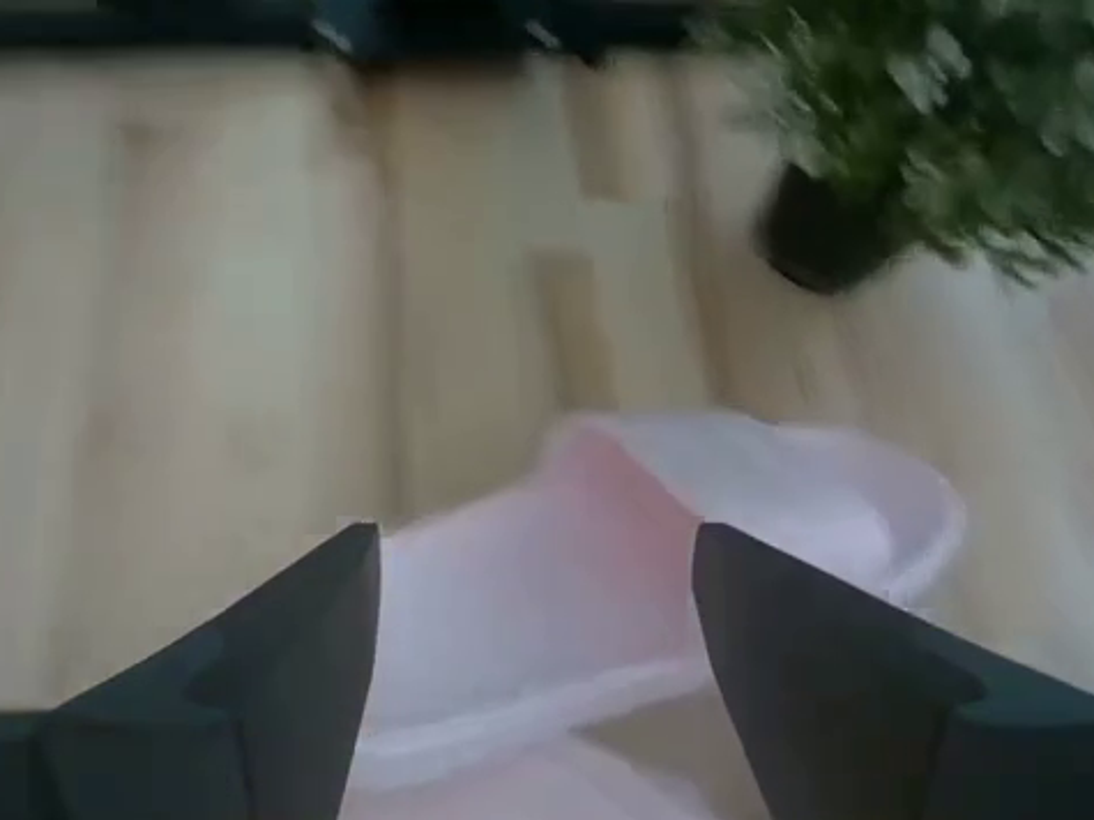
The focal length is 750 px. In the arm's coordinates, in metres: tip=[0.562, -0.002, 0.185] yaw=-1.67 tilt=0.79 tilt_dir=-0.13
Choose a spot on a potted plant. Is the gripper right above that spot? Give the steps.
Potted plant: pixel (998, 125)
Spot straight below the gripper: (497, 656)
Error right in the image ≈ 0.135 m
Error up in the image ≈ 0.133 m
Image right, in the arm's axes = (cos(yaw), sin(yaw)) = (cos(-1.67), sin(-1.67)) = (-0.099, -0.995)
Image up, in the arm's axes = (-sin(yaw), cos(yaw)) = (0.995, -0.099)
Move = error right × image right + error up × image up = 0.135 × (-0.099, -0.995) + 0.133 × (0.995, -0.099) = (0.119, -0.147) m
Target = tip + move = (0.562, -0.002) + (0.119, -0.147) = (0.681, -0.149) m
Distance to move = √(0.119² + (-0.147)²) = 0.189 m
Lined up (within 0.02 m)? 0.189 ≥ 0.02, so no
